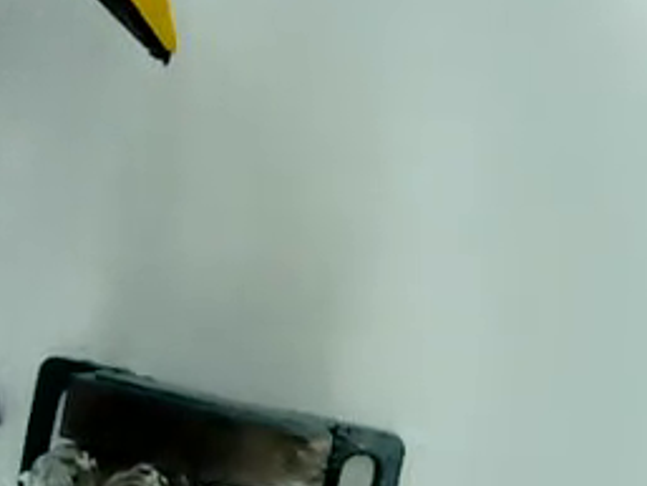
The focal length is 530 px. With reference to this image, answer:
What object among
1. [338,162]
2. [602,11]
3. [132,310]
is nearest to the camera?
[132,310]

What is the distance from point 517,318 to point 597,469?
73 millimetres

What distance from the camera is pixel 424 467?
0.182 m

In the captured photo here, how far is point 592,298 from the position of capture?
20.5 centimetres

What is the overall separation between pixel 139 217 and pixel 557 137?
183 mm

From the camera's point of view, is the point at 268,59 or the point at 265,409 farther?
the point at 268,59

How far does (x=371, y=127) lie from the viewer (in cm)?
21.8

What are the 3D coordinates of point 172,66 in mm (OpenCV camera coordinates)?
(-65, -79, 221)

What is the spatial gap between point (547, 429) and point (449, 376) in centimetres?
4.7

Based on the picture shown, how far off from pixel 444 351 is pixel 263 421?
8.1cm

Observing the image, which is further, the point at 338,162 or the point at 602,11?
the point at 602,11

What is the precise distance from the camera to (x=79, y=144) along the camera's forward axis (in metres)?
0.208

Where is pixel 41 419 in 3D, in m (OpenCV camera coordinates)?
(-0.105, 0.065, 0.173)

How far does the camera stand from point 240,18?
0.230m

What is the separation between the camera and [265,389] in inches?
7.34

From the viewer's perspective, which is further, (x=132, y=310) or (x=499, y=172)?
(x=499, y=172)

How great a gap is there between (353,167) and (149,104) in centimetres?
9.0

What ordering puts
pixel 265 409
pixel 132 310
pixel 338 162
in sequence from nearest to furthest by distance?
pixel 265 409 < pixel 132 310 < pixel 338 162

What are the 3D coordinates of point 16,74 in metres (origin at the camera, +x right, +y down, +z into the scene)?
(-0.144, -0.084, 0.217)

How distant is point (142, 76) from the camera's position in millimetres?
219

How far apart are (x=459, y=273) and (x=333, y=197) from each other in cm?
5.7

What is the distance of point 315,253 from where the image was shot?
20.2cm

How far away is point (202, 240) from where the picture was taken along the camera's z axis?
20.0 centimetres
